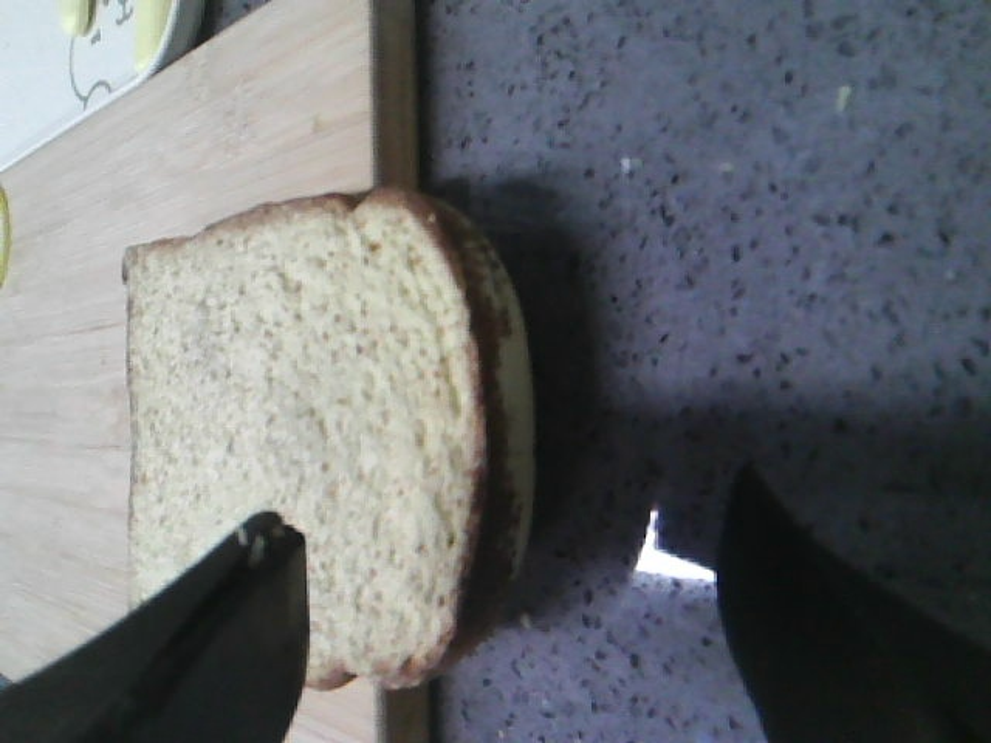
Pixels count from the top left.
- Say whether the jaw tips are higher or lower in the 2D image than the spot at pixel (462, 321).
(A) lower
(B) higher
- (A) lower
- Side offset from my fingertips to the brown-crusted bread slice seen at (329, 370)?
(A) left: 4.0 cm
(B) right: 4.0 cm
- (A) left: 4.0 cm
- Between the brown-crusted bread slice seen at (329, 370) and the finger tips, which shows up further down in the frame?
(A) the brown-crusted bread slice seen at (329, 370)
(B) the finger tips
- (B) the finger tips
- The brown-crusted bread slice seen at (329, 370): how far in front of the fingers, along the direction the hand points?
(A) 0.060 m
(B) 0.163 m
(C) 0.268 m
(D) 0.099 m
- (A) 0.060 m
